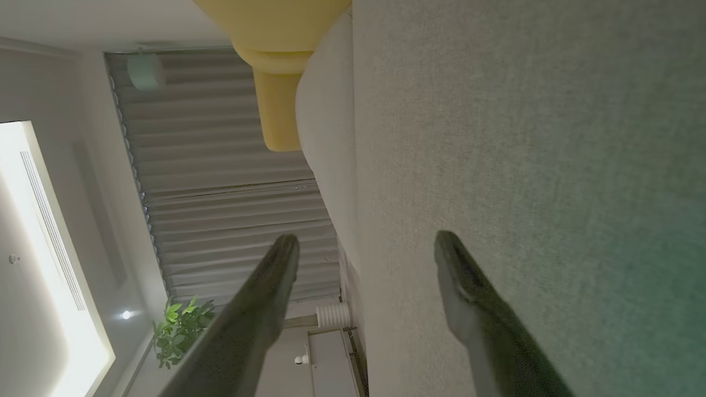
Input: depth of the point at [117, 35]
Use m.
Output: 2.5
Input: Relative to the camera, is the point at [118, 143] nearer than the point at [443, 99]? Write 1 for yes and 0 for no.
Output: 0
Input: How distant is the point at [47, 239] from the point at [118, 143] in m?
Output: 1.2
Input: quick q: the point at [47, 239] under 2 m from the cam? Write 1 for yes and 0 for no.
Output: 0
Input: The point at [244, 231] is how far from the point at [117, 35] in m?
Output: 2.2
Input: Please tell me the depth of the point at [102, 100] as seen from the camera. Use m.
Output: 3.3
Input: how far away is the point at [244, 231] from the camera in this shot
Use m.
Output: 3.9
